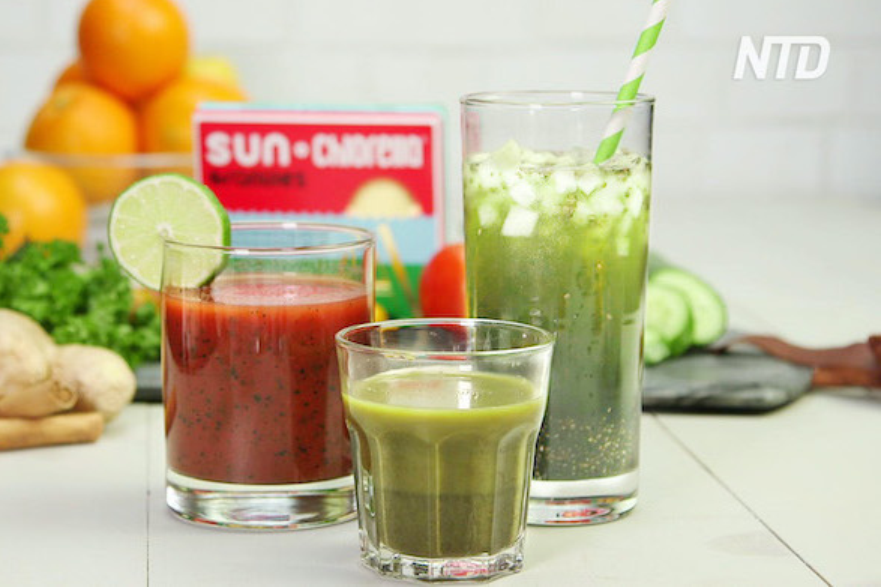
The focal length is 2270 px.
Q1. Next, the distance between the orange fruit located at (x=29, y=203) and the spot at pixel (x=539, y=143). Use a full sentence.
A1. As the crow flies, the orange fruit located at (x=29, y=203) to the spot at pixel (x=539, y=143) is 48.3 cm.

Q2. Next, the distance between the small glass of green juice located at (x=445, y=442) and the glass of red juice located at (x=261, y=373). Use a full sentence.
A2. As the crow flies, the small glass of green juice located at (x=445, y=442) to the glass of red juice located at (x=261, y=373) is 9.3 cm.

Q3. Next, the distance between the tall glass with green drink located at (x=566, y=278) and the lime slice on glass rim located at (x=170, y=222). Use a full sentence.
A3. As the crow flies, the tall glass with green drink located at (x=566, y=278) to the lime slice on glass rim located at (x=170, y=222) is 16.4 cm.

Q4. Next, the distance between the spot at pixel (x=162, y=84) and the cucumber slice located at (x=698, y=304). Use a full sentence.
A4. As the crow flies, the spot at pixel (x=162, y=84) to the cucumber slice located at (x=698, y=304) is 39.9 cm.

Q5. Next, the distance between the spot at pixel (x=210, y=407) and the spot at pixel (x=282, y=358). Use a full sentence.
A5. As the crow flies, the spot at pixel (x=210, y=407) to the spot at pixel (x=282, y=358) is 3.4 cm.

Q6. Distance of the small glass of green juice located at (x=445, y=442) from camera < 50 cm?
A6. no

